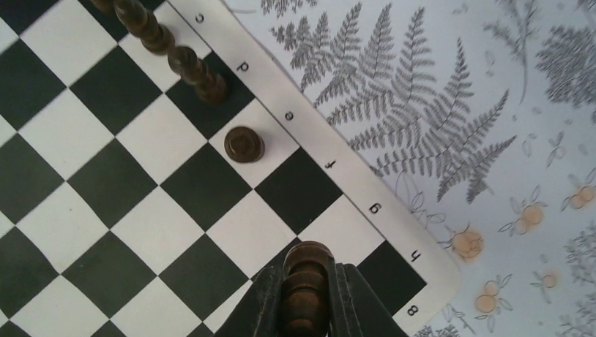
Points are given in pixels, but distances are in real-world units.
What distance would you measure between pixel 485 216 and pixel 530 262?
1.65 inches

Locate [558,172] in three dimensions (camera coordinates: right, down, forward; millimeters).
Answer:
(161, 2, 189)

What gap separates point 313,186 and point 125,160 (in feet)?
0.351

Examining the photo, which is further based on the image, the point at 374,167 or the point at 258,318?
the point at 374,167

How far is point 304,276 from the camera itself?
81mm

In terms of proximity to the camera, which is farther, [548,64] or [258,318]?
[548,64]

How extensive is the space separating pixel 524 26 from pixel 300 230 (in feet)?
0.600

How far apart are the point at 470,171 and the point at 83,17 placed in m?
0.240

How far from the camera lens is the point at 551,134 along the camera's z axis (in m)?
0.189

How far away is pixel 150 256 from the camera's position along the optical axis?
179 millimetres

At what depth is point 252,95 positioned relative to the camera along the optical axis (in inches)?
7.09

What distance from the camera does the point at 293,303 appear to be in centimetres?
6.9

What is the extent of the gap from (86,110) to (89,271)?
3.59 inches

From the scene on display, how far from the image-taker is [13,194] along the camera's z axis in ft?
0.576

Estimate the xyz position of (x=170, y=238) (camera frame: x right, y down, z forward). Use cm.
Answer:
(-7.2, 4.0, 17.9)

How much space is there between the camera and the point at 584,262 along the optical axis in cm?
19.1

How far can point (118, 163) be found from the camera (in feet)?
0.582

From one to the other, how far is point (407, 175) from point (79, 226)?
0.626 feet

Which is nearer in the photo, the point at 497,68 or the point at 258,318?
the point at 258,318

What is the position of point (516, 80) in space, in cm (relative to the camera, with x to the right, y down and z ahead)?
(13.3, -5.3, 18.8)

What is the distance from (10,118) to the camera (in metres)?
0.175
